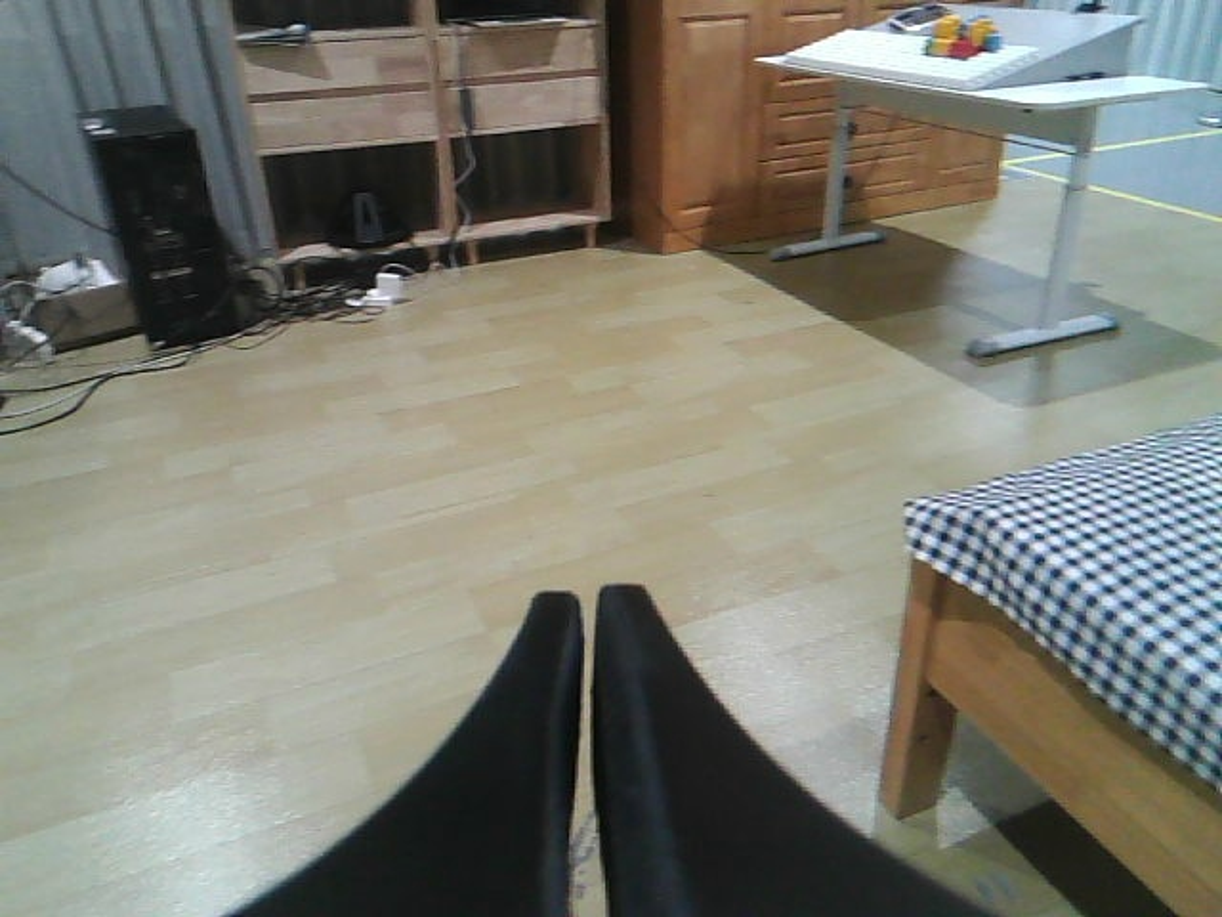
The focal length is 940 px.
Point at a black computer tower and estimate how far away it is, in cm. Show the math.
Location: (149, 167)
Opposite edges: (132, 109), (199, 341)
Span in pixels = sqrt((199 - 132)^2 + (341 - 109)^2) = 241 px
Real span ≈ 67.3 cm
Distance = focal length * real span / span in pixels = 940 * 67.3 / 241 = 262.5 cm
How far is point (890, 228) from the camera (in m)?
3.583
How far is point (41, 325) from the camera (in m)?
2.623
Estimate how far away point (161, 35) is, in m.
2.995
